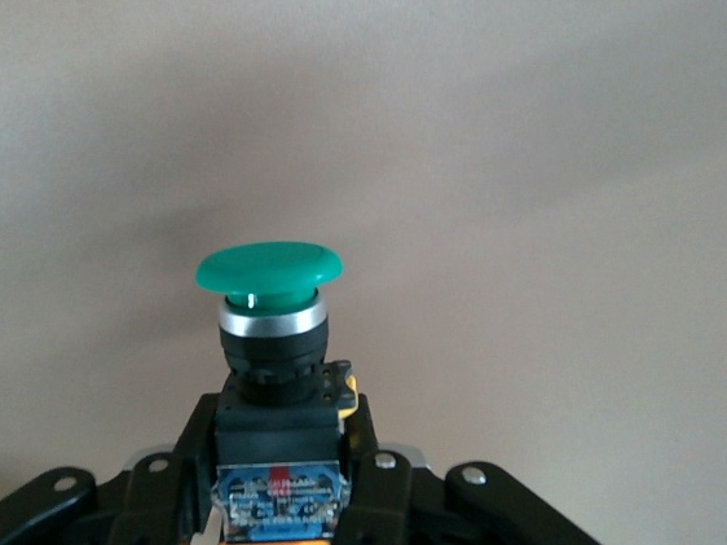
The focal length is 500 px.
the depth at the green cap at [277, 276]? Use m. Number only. 0.127
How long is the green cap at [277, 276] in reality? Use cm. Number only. 3.7
